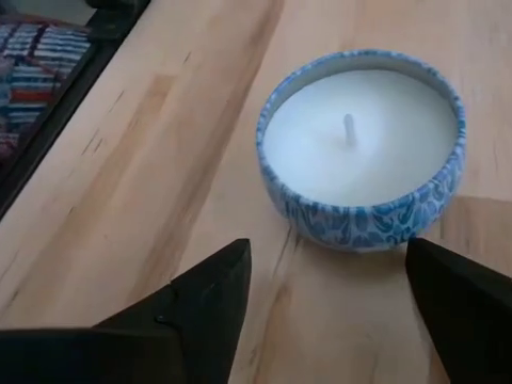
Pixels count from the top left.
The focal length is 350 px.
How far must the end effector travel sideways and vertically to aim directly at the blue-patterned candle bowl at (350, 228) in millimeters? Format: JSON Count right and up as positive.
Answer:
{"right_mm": 1, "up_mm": 17}
